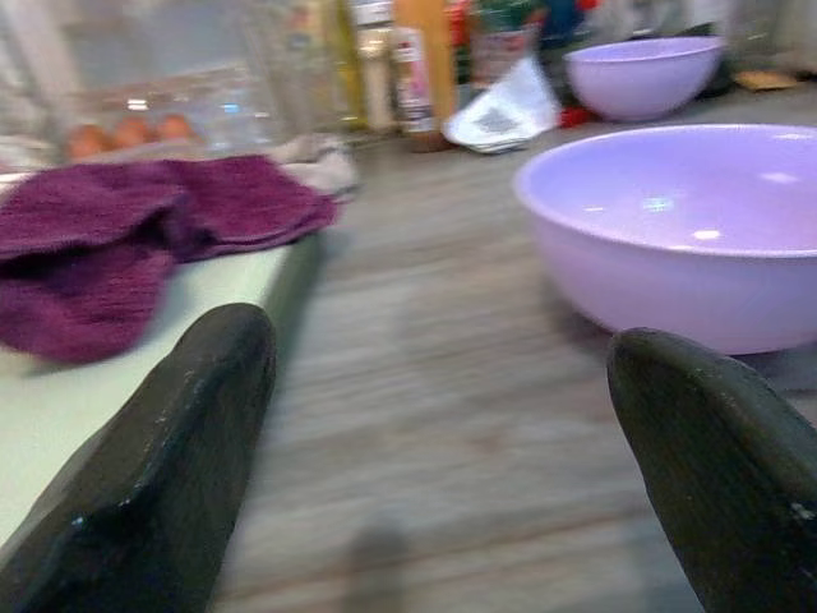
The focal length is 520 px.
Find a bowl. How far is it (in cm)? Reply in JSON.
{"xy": [633, 79], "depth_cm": 47.6}
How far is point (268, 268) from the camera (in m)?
0.271
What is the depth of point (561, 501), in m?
0.155
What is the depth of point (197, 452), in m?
0.066
